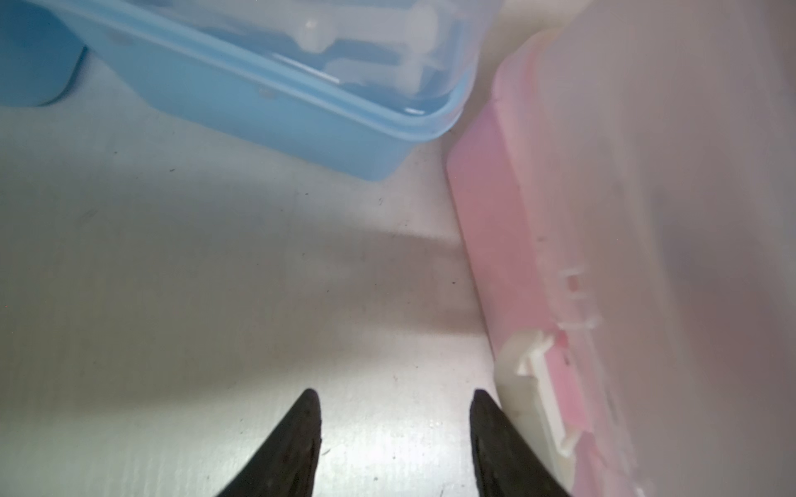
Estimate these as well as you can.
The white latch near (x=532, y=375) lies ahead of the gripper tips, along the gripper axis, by 13 mm.
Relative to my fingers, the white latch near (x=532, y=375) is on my right.
